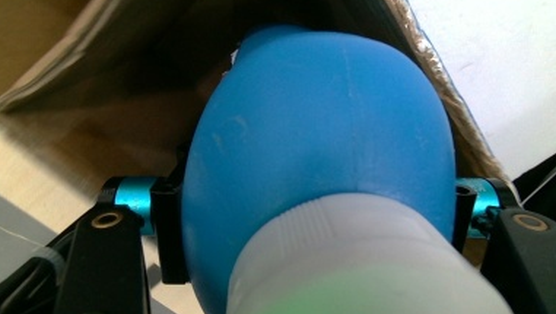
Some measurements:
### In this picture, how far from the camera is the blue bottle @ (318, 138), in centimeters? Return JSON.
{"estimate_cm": 7.7}

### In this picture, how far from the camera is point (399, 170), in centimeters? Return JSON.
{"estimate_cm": 7.9}

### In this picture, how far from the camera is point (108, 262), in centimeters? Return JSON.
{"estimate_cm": 6.7}

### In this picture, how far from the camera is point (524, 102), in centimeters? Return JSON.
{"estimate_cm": 27.2}

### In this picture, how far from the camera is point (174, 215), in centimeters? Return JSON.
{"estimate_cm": 9.2}

